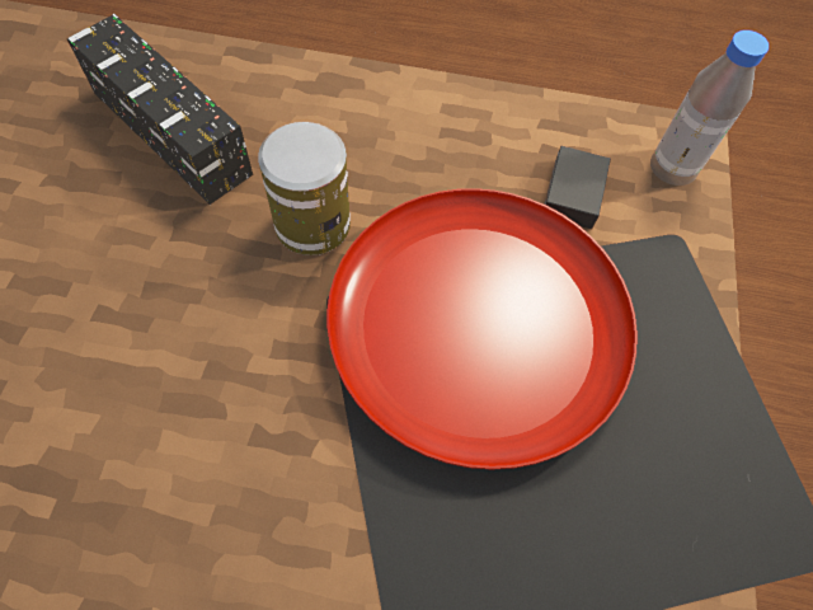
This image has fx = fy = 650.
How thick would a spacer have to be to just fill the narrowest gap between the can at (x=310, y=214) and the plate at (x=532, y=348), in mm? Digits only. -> 19
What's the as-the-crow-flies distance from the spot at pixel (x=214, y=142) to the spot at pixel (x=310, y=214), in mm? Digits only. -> 120
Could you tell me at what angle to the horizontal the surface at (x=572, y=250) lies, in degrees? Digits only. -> 29
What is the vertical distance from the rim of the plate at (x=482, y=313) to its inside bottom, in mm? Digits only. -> 25
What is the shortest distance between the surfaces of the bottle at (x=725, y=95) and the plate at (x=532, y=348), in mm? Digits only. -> 133
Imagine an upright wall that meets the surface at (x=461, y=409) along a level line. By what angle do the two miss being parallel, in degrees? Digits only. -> 90
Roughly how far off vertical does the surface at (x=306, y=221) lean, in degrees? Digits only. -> 0
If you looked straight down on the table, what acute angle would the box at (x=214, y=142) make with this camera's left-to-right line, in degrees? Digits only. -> 45
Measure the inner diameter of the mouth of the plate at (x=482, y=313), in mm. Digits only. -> 271
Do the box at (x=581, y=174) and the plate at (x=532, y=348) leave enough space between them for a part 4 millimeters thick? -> yes
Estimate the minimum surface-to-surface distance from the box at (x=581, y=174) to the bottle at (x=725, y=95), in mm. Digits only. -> 53
